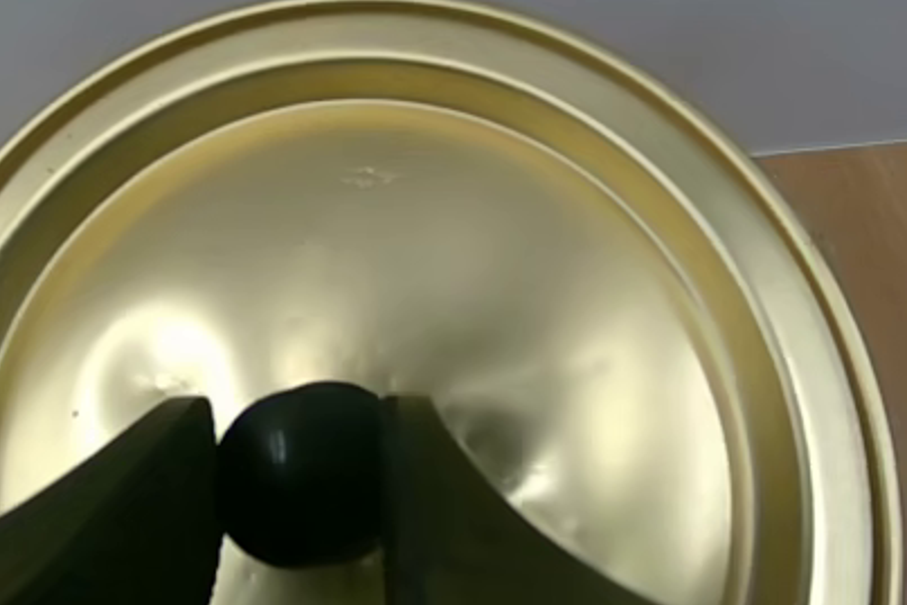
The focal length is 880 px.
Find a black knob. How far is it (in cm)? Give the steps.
Pixel: (302, 477)
Edges: (300, 385), (300, 567)
Size in the image = 567 - 385 = 182 px
Real size ≈ 2.5 cm
Depth = focal length · real size / size in the image = 880 · 2.5 / 182 = 12.1 cm
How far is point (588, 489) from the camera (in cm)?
13.6
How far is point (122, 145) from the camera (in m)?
0.15
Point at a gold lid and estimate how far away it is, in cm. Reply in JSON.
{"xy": [401, 217], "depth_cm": 15.0}
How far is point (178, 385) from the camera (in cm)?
14.5
